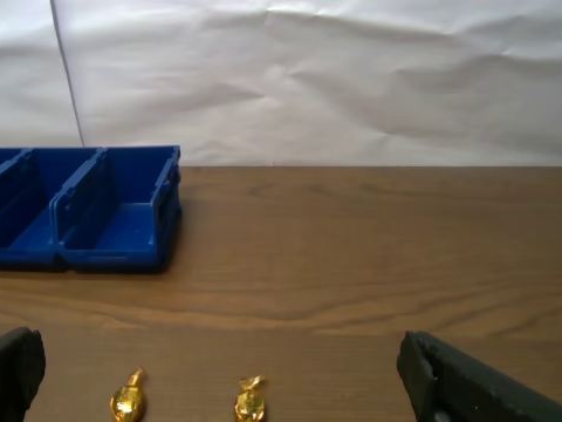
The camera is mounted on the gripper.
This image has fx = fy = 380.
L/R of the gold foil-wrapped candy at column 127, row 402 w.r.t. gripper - Left
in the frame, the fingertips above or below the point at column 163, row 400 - Above
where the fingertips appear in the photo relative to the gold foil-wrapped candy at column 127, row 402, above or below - Above
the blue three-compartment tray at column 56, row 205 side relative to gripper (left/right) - Left
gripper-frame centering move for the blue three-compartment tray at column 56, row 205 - Left 0.166m, then down 0.092m
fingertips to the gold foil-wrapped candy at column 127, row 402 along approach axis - 0.093m
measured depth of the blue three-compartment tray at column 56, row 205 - 0.365m
